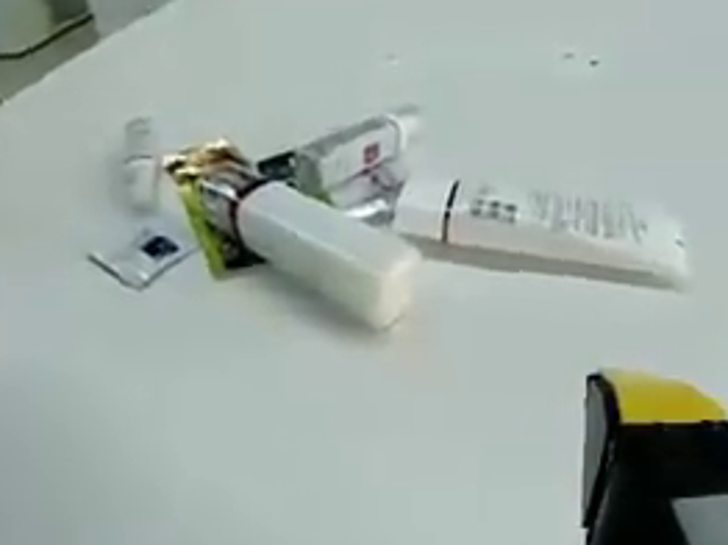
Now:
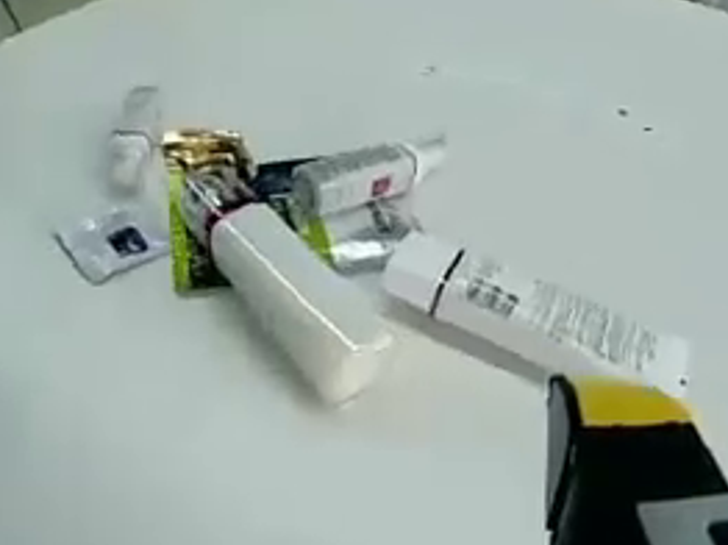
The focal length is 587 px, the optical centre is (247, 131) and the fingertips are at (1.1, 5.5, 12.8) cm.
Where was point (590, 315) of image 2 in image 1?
[583, 206]
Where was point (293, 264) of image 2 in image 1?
[318, 223]
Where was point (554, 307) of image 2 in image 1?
[549, 207]
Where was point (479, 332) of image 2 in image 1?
[489, 244]
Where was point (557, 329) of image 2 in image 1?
[555, 223]
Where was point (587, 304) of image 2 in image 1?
[578, 199]
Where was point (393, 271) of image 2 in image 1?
[401, 212]
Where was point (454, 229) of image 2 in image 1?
[446, 169]
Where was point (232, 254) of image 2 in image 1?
[259, 230]
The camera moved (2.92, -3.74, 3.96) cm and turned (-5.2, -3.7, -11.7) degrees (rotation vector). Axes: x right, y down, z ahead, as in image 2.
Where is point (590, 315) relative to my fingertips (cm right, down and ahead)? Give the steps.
Match in image 1: (583, 206)
Lens distortion: too large to triangulate
Depth ≈ 26.0 cm
Right of the camera ≈ 18.1 cm
Down from the camera ≈ 9.7 cm
From the fingertips = (right, down, depth) − fingertips = (18.1, 9.7, 26.0) − (1.1, 5.5, 12.8) = (17.0, 4.2, 13.2) cm
Would closing now pinch that exact spot? no
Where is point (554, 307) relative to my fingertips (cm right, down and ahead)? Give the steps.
Match in image 1: (549, 207)
Lens distortion: too large to triangulate
Depth ≈ 26.5 cm
Right of the camera ≈ 15.9 cm
Down from the camera ≈ 9.1 cm
From the fingertips = (right, down, depth) − fingertips = (15.9, 9.1, 26.5) − (1.1, 5.5, 12.8) = (14.8, 3.6, 13.7) cm
Would closing now pinch that exact spot? no
